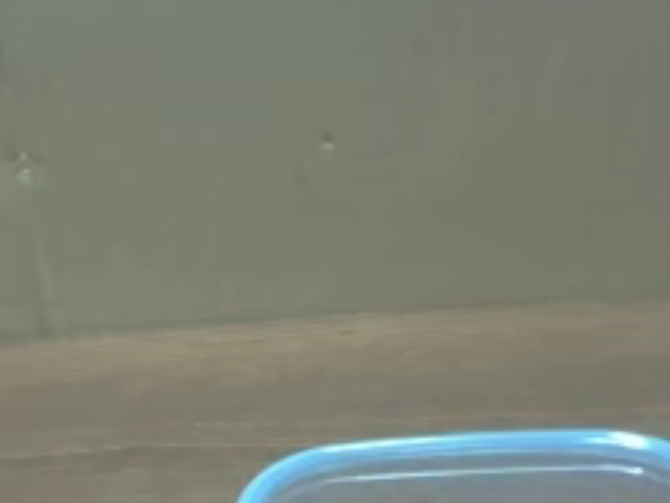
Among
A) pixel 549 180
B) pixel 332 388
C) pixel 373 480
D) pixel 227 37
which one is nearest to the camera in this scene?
pixel 373 480

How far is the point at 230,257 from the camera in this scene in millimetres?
621

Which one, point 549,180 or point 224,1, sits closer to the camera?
point 224,1

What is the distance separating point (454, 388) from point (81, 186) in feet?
0.849

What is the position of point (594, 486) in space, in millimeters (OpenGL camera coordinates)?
(87, -81, -346)

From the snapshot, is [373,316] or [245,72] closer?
[245,72]

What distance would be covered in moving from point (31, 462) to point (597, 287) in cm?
36.5

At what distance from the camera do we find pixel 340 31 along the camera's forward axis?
58.2 centimetres

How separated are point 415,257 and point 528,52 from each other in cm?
13.5

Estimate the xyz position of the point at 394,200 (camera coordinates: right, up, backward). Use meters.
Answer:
(0.033, 0.030, -0.615)

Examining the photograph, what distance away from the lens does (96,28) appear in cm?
57.2

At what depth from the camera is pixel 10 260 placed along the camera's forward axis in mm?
613

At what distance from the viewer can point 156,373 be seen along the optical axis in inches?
22.46

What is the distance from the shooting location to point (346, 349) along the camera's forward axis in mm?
589

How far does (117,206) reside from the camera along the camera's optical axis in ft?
1.987

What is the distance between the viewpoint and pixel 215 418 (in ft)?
1.702

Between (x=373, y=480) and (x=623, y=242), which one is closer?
(x=373, y=480)

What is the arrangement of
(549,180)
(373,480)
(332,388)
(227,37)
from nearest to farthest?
(373,480) → (332,388) → (227,37) → (549,180)

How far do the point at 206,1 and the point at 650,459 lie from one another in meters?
0.364

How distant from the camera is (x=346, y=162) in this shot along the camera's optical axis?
0.606m

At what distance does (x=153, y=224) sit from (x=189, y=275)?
40 mm

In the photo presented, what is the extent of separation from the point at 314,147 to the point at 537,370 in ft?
0.606

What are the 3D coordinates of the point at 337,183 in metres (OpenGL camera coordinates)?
(-0.001, 0.041, -0.610)
